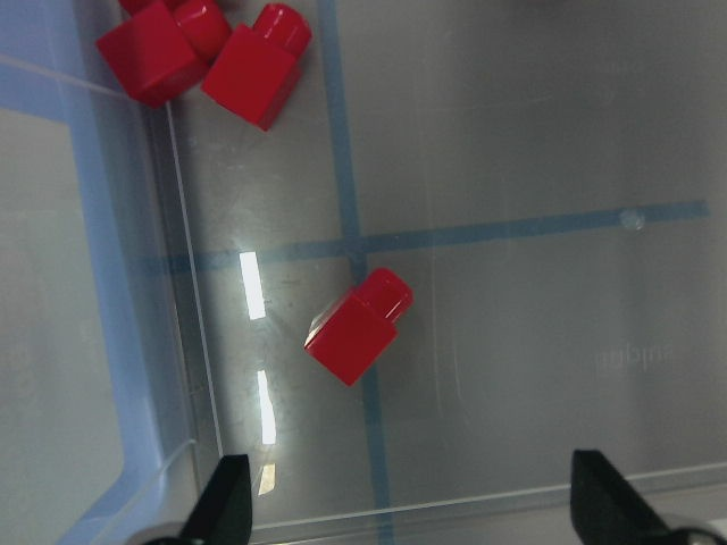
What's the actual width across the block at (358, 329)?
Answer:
3.4 centimeters
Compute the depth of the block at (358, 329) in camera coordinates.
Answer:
25.9 centimeters
